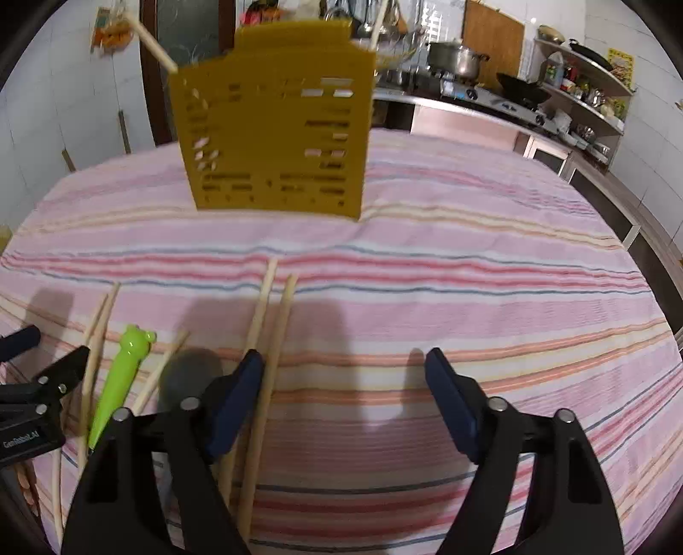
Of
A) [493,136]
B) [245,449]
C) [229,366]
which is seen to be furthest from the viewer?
[493,136]

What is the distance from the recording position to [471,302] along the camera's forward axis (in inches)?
5.86

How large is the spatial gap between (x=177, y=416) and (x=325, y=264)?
12.1 cm

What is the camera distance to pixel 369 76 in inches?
4.90

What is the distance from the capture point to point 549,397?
10.5 cm

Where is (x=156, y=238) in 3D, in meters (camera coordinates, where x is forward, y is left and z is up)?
(0.175, 0.153, 0.034)

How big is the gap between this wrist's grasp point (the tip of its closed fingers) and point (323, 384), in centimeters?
2.1

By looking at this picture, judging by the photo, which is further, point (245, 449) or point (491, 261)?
point (491, 261)

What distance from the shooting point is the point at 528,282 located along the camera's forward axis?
0.16m

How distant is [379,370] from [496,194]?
24.3 centimetres

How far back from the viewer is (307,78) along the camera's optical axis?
128 mm

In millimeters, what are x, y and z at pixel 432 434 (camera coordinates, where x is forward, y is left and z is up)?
(99, -41, -69)

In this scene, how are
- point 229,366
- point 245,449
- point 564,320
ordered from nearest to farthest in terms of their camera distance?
point 245,449 < point 229,366 < point 564,320

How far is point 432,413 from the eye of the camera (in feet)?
0.35

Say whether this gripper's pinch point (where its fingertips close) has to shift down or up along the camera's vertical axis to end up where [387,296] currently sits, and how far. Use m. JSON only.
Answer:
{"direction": "up", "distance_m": 0.028}

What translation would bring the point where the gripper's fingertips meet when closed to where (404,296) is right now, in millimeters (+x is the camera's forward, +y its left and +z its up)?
(21, -35, 27)

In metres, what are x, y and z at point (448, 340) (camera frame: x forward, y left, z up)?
(0.132, -0.058, -0.032)

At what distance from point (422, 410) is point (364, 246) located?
0.11 metres

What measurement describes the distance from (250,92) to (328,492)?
224mm

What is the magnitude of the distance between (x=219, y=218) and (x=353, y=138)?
12.2cm

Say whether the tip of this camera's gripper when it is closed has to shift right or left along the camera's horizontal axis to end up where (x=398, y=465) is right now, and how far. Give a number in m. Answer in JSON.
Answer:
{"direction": "right", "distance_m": 0.023}

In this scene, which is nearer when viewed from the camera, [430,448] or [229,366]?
[430,448]

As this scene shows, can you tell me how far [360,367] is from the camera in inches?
4.77

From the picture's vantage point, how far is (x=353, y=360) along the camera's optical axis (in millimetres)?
124

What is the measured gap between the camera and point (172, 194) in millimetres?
220

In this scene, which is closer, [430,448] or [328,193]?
[430,448]

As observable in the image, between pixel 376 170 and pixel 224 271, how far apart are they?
0.600 ft
